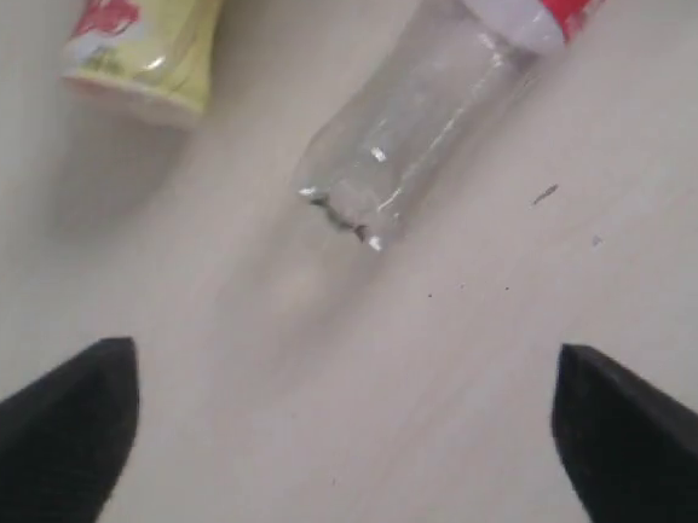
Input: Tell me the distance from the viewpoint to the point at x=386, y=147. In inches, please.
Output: 11.5
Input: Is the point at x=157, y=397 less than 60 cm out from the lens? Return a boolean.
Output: true
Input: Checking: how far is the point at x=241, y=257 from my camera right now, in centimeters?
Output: 30.5
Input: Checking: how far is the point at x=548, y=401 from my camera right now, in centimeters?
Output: 29.3
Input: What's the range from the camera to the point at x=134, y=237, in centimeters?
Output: 31.1
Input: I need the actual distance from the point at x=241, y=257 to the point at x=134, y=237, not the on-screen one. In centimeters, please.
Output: 5.8
